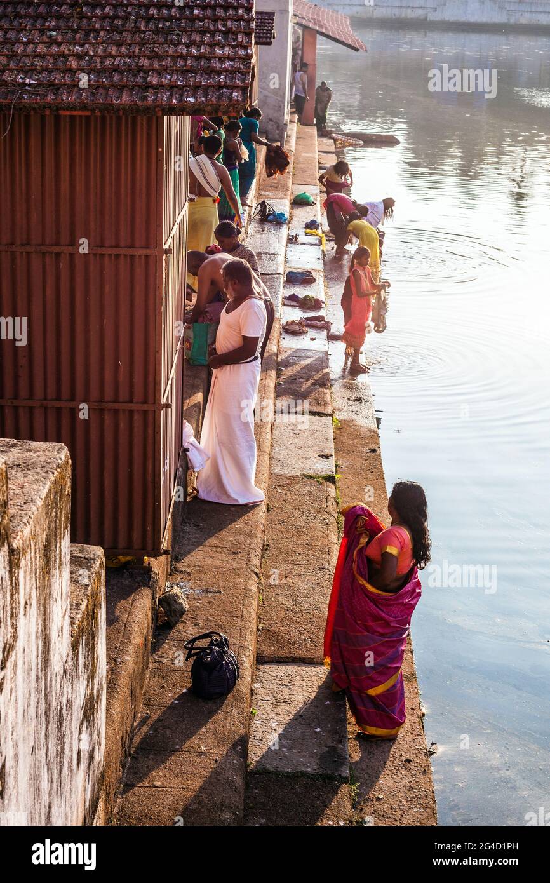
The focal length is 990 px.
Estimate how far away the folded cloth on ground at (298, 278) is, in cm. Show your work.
Opposite edges: (285, 277), (315, 277)
Physical span ~ 39.9 cm
Span in pixels = 315 - 285 = 30 px
Distance = focal length * physical span / span in pixels = 990 * 39.9 / 30 = 1316.7 cm
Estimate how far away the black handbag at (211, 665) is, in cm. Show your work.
Opposite edges: (211, 631), (211, 701)
Physical span ~ 33.6 cm
Span in pixels = 701 - 631 = 70 px
Distance = focal length * physical span / span in pixels = 990 * 33.6 / 70 = 475.2 cm
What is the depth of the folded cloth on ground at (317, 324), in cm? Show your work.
Opposite edges: (303, 319), (331, 324)
Physical span ~ 34.3 cm
Span in pixels = sqrt((331 - 303)**2 + (324 - 319)**2) = 28 px
Distance = focal length * physical span / span in pixels = 990 * 34.3 / 28 = 1212.8 cm
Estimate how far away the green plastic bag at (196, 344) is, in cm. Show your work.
Opposite edges: (200, 322), (196, 366)
Physical span ~ 34.2 cm
Span in pixels = sqrt((200 - 196)**2 + (366 - 322)**2) = 44 px
Distance = focal length * physical span / span in pixels = 990 * 34.2 / 44 = 769.5 cm
